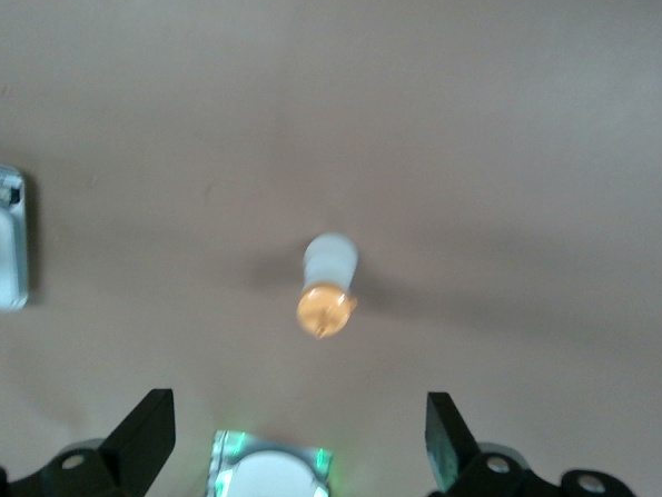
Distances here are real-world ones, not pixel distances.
A straight line from point x=59, y=31 to point x=97, y=416 would be 22.6 in long.
Measured point to point, point x=456, y=249 and point x=216, y=344 are 14.8 in apart.
Straight-line distance, point x=413, y=105 to point x=454, y=221: 6.3 in.
Along the camera's viewing axis, point x=456, y=249 is 22.7 in out.
